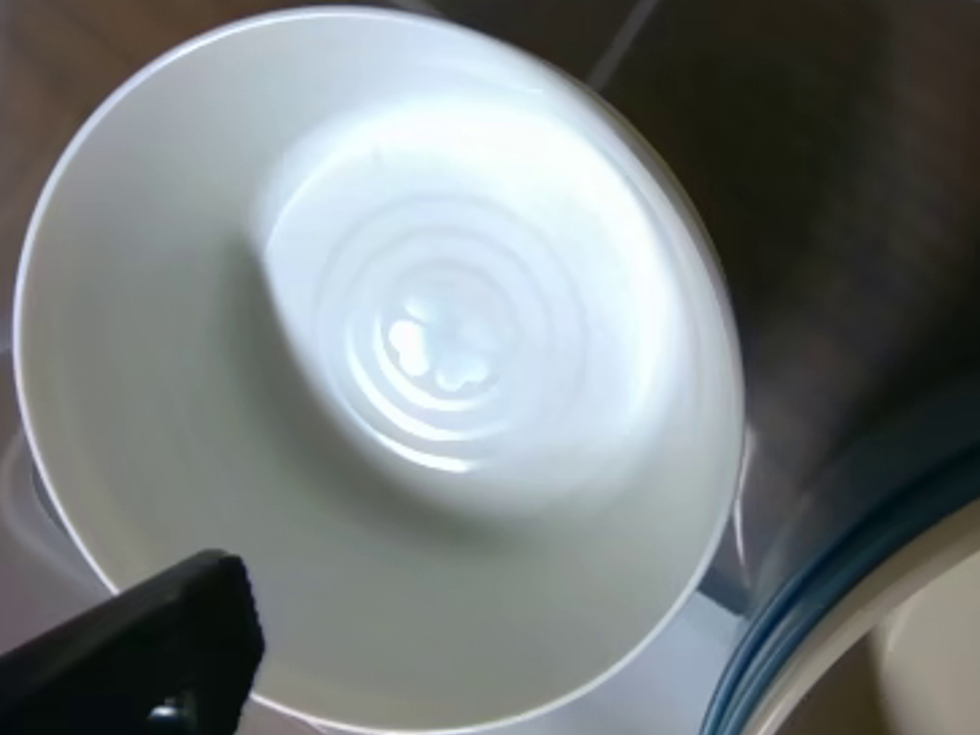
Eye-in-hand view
Q1. Determine the axial distance between the fingertips and the bowl at x=433, y=506. Use cm. Roughly is fine. Tell me briefly.
A1. Looks like 8 centimeters.

Q2. what sideways move puts the gripper in line with the bowl at x=433, y=506 in cm? Roughly is fine. Tell me briefly.
A2. Just about 4 centimeters to the left.

